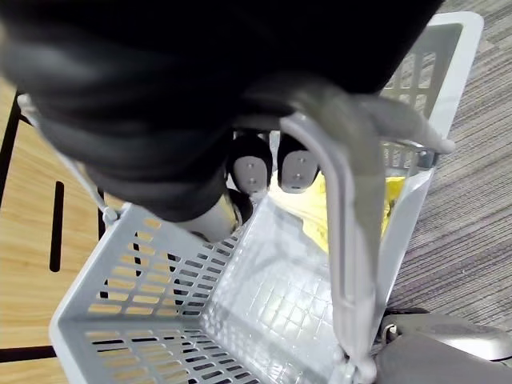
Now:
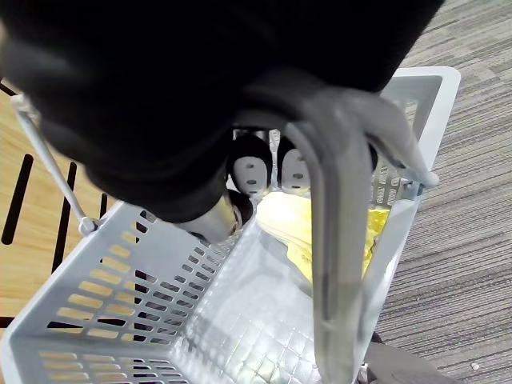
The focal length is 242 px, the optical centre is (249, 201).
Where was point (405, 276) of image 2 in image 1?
[445, 251]
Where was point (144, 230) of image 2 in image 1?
hidden
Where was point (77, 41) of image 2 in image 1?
on the gripper
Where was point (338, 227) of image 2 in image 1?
moved
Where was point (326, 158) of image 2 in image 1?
moved
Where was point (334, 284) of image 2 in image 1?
moved
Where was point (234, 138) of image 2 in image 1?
on the gripper
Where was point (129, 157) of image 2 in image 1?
on the gripper
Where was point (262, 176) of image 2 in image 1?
on the gripper
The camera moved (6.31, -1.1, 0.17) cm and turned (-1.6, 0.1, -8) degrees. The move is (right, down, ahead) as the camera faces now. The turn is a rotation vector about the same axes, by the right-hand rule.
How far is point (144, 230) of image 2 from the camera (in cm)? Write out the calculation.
Same point in image 1: hidden, so can't triangulate
Depth ≈ 26.3 cm
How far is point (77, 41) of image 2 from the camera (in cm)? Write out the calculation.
Same point in image 1: it moves with the camera, so can't triangulate
Depth ≈ 3.9 cm
